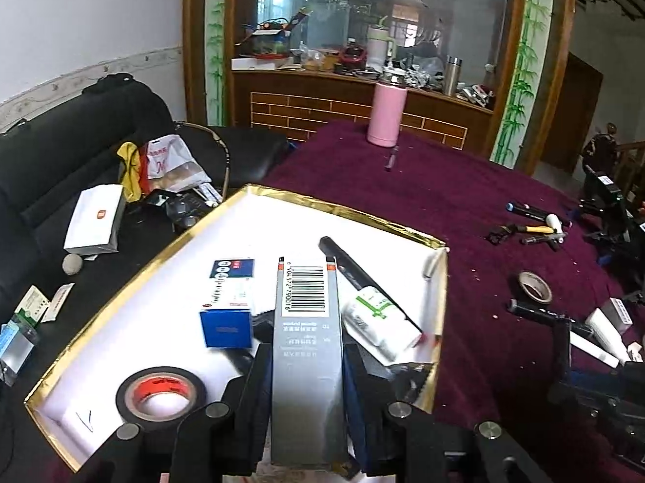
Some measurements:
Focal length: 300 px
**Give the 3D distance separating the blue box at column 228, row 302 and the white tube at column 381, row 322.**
About 110 millimetres.

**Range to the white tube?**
About 215 millimetres.

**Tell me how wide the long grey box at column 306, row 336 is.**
About 26 millimetres.

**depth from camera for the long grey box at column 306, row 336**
About 116 millimetres.

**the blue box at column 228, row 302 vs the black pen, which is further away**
The black pen.

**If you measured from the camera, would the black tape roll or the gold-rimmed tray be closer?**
The black tape roll.

